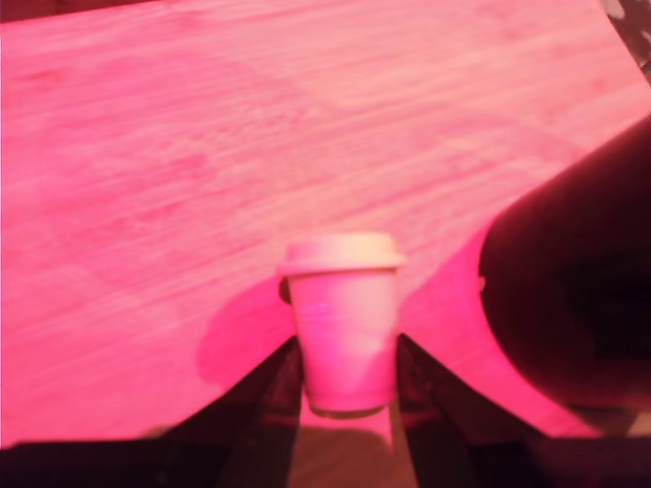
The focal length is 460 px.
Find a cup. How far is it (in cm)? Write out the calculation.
Position in the image: (342, 277)
Opposite edges: (341, 234), (341, 411)
Span in the image = 411 - 234 = 177 px
Actual span ≈ 4.5 cm
Distance from the camera = focal length * actual span / span in the image = 460 * 4.5 / 177 = 11.7 cm
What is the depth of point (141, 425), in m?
0.125
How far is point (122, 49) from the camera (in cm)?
15.5
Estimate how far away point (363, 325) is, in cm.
11.4
